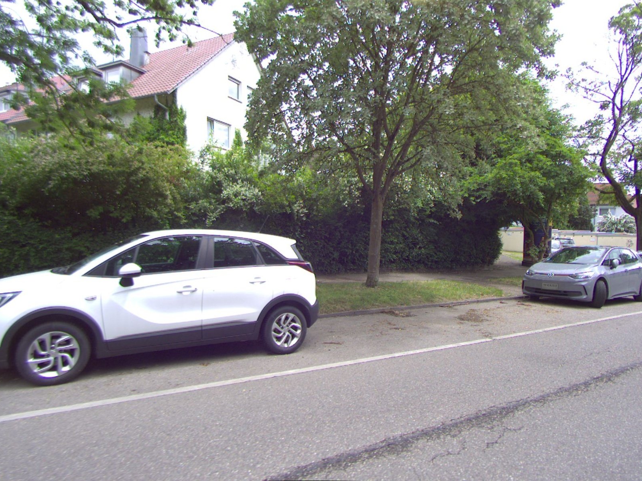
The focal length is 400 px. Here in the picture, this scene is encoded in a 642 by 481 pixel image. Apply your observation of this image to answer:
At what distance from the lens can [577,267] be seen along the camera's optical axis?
10.1 metres

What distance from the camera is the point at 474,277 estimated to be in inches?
563

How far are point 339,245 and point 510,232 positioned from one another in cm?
2914

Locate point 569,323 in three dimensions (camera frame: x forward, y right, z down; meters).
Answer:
(7.63, 4.75, 1.52)

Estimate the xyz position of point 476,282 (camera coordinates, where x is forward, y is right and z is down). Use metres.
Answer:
(12.97, 5.07, 1.32)

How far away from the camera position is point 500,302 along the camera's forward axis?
1010 centimetres

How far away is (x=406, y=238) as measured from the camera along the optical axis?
51.7 ft

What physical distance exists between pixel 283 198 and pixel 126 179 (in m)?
4.51

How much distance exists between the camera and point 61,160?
29.7 feet

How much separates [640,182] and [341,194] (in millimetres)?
15780

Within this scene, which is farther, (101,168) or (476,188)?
(476,188)

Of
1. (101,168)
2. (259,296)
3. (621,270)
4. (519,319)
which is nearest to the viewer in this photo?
(259,296)

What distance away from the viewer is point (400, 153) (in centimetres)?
1026

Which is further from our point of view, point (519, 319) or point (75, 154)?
point (75, 154)

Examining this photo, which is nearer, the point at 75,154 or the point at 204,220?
the point at 75,154

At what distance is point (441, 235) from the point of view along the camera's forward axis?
16825mm

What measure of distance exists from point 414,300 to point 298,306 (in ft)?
15.5

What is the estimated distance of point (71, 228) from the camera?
32.9ft

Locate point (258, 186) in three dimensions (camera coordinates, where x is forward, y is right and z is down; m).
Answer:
(12.13, -1.93, -1.60)

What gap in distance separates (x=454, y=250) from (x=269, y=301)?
14.4 meters

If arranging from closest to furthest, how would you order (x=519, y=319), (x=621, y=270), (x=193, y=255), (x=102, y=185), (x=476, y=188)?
(x=193, y=255) < (x=519, y=319) < (x=102, y=185) < (x=621, y=270) < (x=476, y=188)

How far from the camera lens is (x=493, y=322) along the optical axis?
7508 mm

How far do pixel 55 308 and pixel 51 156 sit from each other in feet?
21.8
